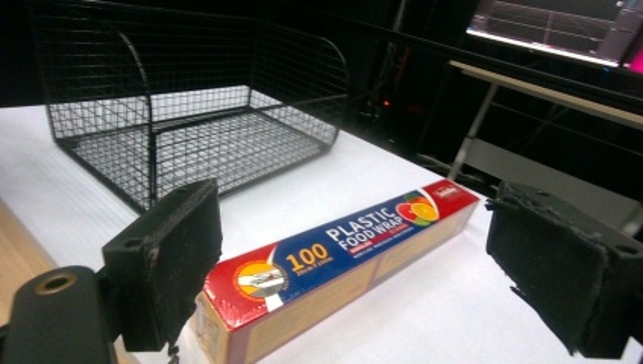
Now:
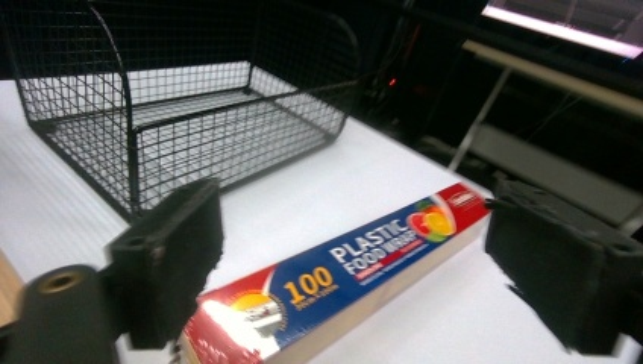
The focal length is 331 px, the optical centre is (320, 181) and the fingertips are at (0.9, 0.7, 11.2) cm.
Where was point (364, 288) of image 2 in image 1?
[356, 261]
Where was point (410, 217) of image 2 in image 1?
[397, 206]
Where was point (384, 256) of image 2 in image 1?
[373, 236]
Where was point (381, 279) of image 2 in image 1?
[371, 254]
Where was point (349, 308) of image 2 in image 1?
[344, 276]
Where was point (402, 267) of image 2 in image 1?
[390, 245]
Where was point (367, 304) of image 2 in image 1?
[360, 277]
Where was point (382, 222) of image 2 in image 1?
[373, 209]
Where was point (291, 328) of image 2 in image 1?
[293, 288]
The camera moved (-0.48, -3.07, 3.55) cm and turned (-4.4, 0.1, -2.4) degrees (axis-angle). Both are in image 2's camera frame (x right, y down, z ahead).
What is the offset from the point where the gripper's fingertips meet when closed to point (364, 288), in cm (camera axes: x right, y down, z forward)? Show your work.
Same point in image 1: (356, 261)
Lens distortion: small
Corrected for the turn = (356, 261) rotated by (4.4, -0.1, 2.4) degrees = (352, 236)
Disparity in y = 236 − 288 = -52 px
Pixels from centre = 236 − 181 = 55 px
Depth = (focal length × move down − pixels from centre × move ahead) ÷ disparity = (331 × (-3.07) − 55 × 3.55) ÷ (-52) = (-1016.17 − 195.25) ÷ (-52) = -1211.42 ÷ (-52) = 23.3 cm
Right of the camera = (x − centre x) × depth ÷ focal length = (364 − 320) × 23.3 ÷ 331 = 3.1 cm
Down from the camera = (y − centre y) × depth ÷ focal length = (288 − 181) × 23.3 ÷ 331 = 7.5 cm
Offset = (right, down, depth) − fingertips = (3.1, 7.5, 23.3) − (0.9, 0.7, 11.2) = (2.2, 6.8, 12.1) cm
Would the fingertips close on that exact spot? no
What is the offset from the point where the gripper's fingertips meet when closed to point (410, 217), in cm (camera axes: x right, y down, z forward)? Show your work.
Same point in image 1: (397, 206)
Lens distortion: small
Corrected for the turn = (397, 206) rotated by (4.4, -0.1, 2.4) degrees = (396, 184)
Disparity in y = 184 − 217 = -33 px
Pixels from centre = 184 − 181 = 3 px
Depth = (focal length × move down − pixels from centre × move ahead) ÷ disparity = (331 × (-3.07) − 3 × 3.55) ÷ (-33) = (-1016.17 − 10.65) ÷ (-33) = -1026.82 ÷ (-33) = 31.1 cm
Right of the camera = (x − centre x) × depth ÷ focal length = (410 − 320) × 31.1 ÷ 331 = 8.5 cm
Down from the camera = (y − centre y) × depth ÷ focal length = (217 − 181) × 31.1 ÷ 331 = 3.4 cm
Offset = (right, down, depth) − fingertips = (8.5, 3.4, 31.1) − (0.9, 0.7, 11.2) = (7.6, 2.7, 19.9) cm
Would the fingertips close on that exact spot? no
